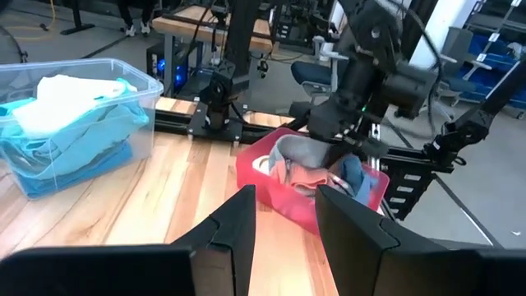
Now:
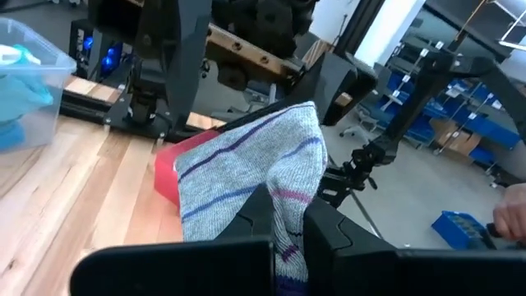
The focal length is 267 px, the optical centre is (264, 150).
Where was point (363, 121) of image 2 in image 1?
[441, 95]
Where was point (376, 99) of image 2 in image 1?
[456, 67]
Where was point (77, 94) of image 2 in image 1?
[163, 111]
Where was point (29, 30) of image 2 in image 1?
[125, 64]
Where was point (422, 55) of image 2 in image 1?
[513, 5]
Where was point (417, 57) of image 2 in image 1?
[507, 9]
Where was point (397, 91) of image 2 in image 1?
[483, 54]
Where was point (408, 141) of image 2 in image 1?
[504, 111]
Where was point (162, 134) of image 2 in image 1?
[237, 137]
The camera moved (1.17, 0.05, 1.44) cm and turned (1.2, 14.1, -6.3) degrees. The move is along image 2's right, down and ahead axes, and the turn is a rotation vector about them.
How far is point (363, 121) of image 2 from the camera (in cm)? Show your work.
Match in image 1: (441, 95)
Lens distortion: small
Without the rotation = (441, 95) rotated by (-1.2, -14.1, 6.3) degrees = (362, 121)
Disparity in x = 362 − 363 = -1 px, too small to triangulate
Estimated depth ≈ 381.1 cm
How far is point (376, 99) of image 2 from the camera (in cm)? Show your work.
Match in image 1: (456, 67)
Lens distortion: small
Without the rotation = (456, 67) rotated by (-1.2, -14.1, 6.3) degrees = (375, 99)
Disparity in x = 375 − 376 = -1 px, too small to triangulate
Estimated depth ≈ 356.6 cm
